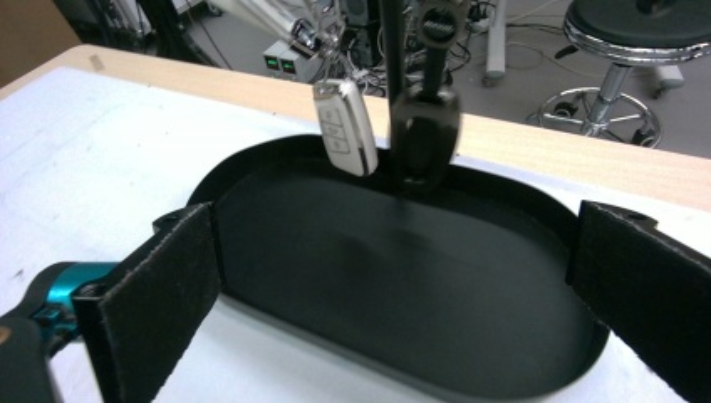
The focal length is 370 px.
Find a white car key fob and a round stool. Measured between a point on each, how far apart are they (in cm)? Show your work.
White car key fob: at (349, 141), depth ≈ 22.3 cm
Round stool: at (654, 37), depth ≈ 73.4 cm
Difference across the image ≈ 68.0 cm
Depth difference = 73.4 − 22.3 = 51.1 cm
Total distance = √(difference across the image² + depth difference²) = √(68.0² + 51.1²) = 85.1 cm
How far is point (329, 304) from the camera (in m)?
0.248
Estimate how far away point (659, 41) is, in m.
0.730
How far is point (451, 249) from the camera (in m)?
0.264
